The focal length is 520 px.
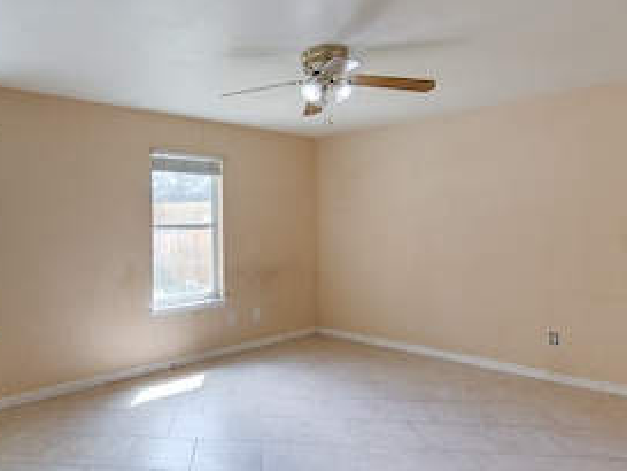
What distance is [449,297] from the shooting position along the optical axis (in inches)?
219

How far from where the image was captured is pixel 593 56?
389 centimetres

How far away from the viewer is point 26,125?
11.6ft

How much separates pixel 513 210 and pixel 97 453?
4.03 meters

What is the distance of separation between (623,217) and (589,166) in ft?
1.50

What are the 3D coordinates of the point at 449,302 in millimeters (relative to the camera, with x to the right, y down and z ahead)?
(1193, 646, 5561)

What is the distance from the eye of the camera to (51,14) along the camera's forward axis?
2.33m

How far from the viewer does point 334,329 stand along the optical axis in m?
6.39

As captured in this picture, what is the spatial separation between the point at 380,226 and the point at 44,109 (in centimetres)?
368

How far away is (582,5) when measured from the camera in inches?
117

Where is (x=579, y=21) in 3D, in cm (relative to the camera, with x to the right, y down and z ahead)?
(133, -114, 320)

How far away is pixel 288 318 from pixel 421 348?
56.0 inches

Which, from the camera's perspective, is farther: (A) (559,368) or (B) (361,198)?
(B) (361,198)

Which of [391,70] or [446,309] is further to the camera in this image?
[446,309]

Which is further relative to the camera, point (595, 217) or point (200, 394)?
point (595, 217)

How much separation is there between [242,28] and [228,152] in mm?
2566

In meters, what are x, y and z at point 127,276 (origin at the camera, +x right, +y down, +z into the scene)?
(-1.67, 0.37, 4.32)

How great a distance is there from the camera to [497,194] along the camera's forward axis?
207 inches

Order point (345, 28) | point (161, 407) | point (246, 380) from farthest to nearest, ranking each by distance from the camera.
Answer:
1. point (246, 380)
2. point (161, 407)
3. point (345, 28)

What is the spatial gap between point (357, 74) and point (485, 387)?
9.32 feet

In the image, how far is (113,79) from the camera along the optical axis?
3.45 meters

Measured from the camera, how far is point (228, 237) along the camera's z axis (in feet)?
17.5

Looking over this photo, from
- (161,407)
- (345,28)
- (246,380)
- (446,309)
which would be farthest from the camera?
(446,309)
